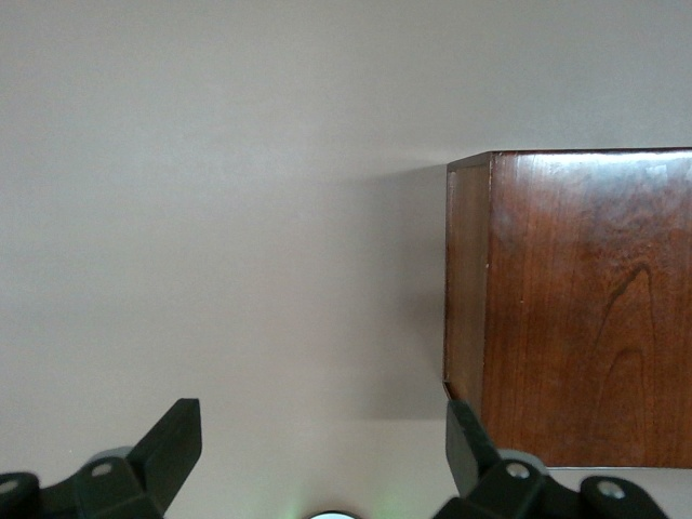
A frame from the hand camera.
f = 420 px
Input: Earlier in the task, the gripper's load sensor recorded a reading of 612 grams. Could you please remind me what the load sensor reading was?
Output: The load sensor reading was 612 grams.
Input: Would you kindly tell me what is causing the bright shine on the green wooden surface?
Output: The wooden surface is actually reddish-brown rather than green, and its shine looks like light reflecting off a glossy finish.
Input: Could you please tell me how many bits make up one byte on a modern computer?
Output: One byte is made up of eight bits on a modern computer.
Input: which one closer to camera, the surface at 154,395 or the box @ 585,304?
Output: The box @ 585,304
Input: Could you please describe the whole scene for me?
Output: A glossy, reddish-brown wooden box-like object is on the right, in front of a plain pale wall on which a soft shadow falls. Two black gripper fingers reach in from the bottom corners, and a small part of a bright, rounded object shows at the bottom edge between them.
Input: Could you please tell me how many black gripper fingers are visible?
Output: There are two black gripper fingers visible.
